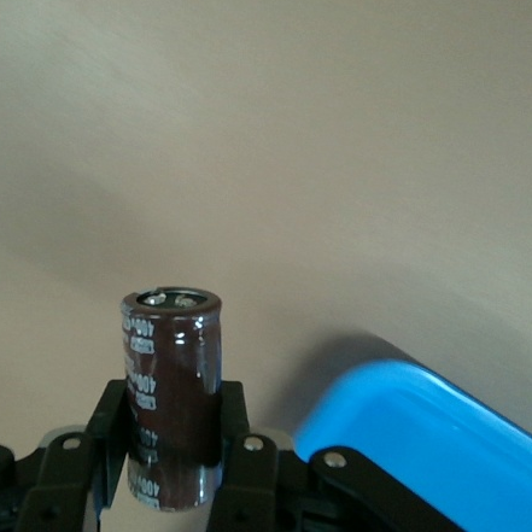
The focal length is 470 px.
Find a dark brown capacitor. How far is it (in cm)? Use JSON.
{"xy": [173, 395], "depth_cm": 13.4}
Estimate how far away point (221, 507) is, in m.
0.09
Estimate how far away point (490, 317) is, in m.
0.26
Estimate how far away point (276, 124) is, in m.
0.26
